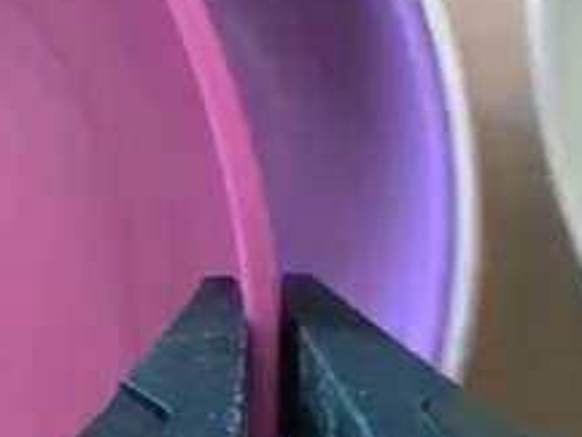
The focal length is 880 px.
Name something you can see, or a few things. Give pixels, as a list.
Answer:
- purple plate [365, 84]

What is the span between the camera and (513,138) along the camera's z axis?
0.171m

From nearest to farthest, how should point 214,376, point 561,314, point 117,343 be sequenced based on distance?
point 214,376 → point 117,343 → point 561,314

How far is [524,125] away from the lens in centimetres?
17.1

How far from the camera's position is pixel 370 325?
9.1 centimetres

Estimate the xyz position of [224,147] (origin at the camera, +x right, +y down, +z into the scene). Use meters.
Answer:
(-0.007, -0.008, 0.093)

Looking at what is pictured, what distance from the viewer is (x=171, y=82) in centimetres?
11.2

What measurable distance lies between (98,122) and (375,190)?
6.3 cm

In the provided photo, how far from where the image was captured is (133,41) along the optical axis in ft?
0.376

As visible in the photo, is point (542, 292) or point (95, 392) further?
point (542, 292)

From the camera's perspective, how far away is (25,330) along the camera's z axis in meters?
0.139

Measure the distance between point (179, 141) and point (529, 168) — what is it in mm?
81

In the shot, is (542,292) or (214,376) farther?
(542,292)

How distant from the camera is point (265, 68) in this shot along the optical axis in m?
0.184

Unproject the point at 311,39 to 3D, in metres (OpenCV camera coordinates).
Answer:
(0.004, -0.036, 0.177)

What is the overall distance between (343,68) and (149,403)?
11.5 centimetres

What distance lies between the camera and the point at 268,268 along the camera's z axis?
9.4 centimetres

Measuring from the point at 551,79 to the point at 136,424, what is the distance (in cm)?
9.9
